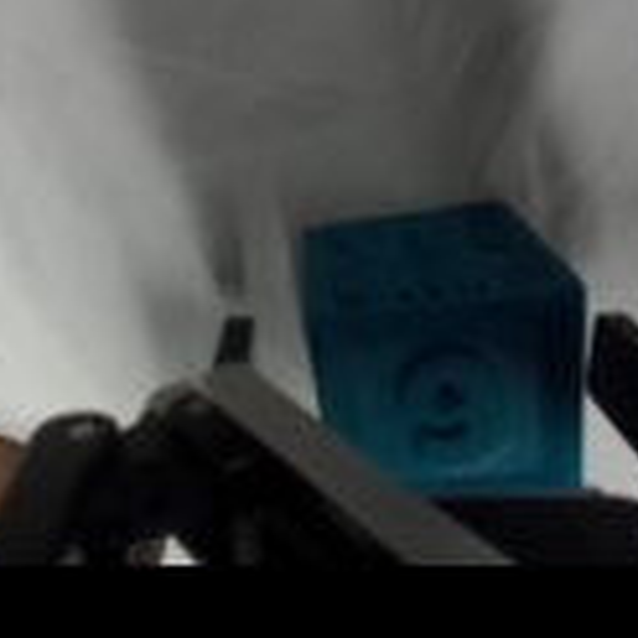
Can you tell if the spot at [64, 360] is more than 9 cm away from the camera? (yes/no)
yes
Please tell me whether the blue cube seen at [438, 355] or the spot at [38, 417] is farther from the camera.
the spot at [38, 417]
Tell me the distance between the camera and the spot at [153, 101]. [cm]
15.3 cm
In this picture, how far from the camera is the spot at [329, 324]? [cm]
13.3 cm
